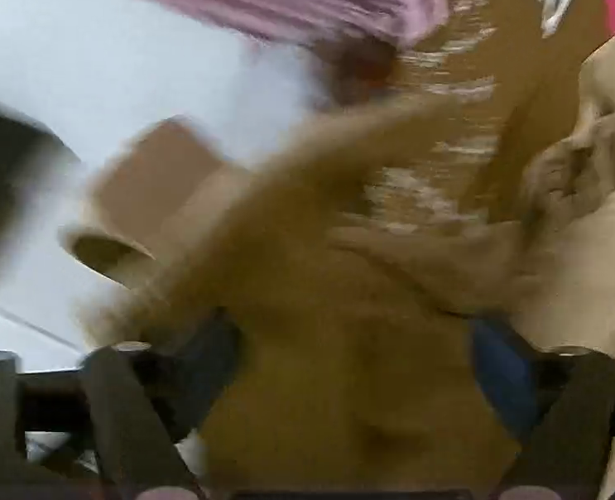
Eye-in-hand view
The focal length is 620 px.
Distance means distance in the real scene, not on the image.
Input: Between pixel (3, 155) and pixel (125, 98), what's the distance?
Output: About 1.8 feet
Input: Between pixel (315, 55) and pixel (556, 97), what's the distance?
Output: About 3.0 feet
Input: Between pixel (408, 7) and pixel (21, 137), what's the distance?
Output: About 5.5 feet
